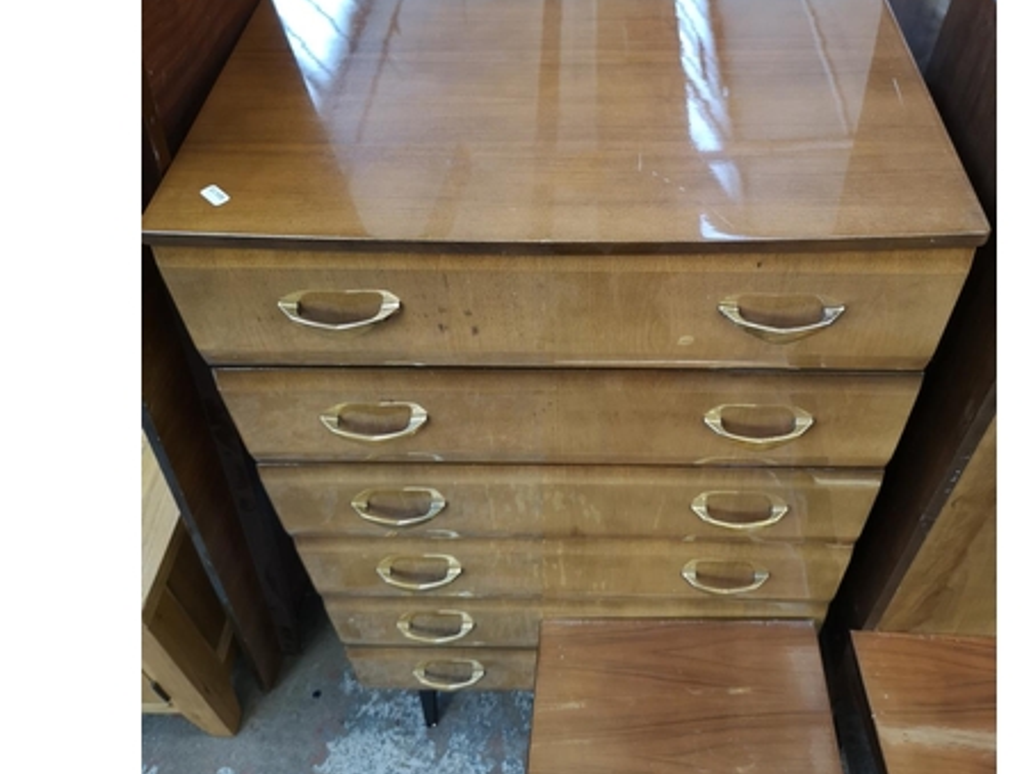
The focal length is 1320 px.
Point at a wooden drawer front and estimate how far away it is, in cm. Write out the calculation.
Location: (566, 309)
Opposite edges: (183, 309), (950, 309)
Size in the image = 950 − 183 = 767 px
Real size ≈ 71.0 cm
Depth = focal length × real size ÷ size in the image = 1320 × 71.0 ÷ 767 = 122.2 cm
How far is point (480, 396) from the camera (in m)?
1.32
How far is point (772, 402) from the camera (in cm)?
131.8
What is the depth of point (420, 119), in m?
1.28
